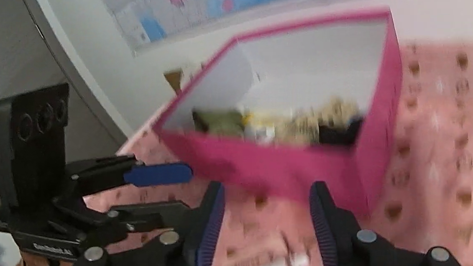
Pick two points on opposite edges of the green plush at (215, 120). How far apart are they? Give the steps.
True size ≈ 7.6 cm
Opposite edges: (193, 118), (246, 123)
Size in pixels = √((246 - 193)² + (123 - 118)²) = 53 px
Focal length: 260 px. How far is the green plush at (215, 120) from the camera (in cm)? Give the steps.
Distance from the camera = focal length × true size / size in pixels = 260 × 7.6 / 53 = 37.3 cm
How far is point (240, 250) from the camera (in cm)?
23.9
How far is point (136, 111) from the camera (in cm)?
102.0
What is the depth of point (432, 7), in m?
0.250
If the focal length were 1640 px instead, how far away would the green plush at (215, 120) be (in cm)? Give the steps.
Distance from the camera = focal length × true size / size in pixels = 1640 × 7.6 / 53 = 235.2 cm
